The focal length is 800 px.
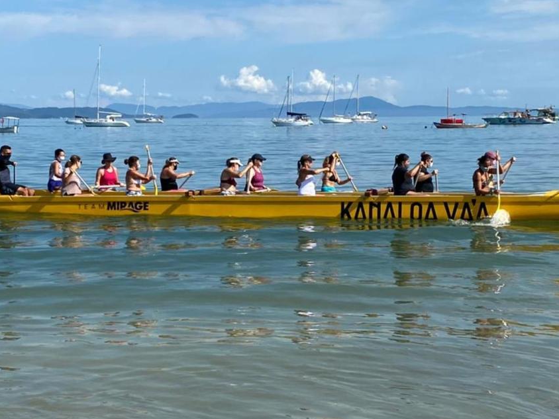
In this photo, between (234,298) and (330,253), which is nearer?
(234,298)

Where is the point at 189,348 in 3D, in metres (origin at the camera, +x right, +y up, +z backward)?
(-0.86, -1.34, -7.74)

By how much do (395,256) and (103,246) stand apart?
5.25 metres

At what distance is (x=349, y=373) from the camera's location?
6.86 meters

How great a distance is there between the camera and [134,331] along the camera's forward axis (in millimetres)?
8463

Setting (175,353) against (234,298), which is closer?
(175,353)

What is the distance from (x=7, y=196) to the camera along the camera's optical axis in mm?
18649

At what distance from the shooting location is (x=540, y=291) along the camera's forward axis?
10.3m

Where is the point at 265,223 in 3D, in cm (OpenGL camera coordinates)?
(-28, -29, -1694)

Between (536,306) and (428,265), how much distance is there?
311 cm

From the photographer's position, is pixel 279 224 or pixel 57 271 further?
pixel 279 224

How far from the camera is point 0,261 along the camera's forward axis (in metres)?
13.4

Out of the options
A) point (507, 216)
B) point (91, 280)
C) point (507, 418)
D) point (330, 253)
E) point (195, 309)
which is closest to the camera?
point (507, 418)

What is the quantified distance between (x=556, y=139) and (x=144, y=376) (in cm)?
6891

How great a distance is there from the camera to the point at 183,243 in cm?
1495

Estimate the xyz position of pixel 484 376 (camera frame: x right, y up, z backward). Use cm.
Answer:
(173, -141, -671)

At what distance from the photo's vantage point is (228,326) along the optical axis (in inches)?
340

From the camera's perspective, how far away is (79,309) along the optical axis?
9.67 m

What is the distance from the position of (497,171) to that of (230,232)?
5.46 meters

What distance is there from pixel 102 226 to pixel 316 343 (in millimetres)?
10120

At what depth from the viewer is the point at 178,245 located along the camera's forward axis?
14663mm

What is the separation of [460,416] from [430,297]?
4.22m

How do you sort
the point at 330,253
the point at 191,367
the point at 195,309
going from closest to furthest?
the point at 191,367, the point at 195,309, the point at 330,253
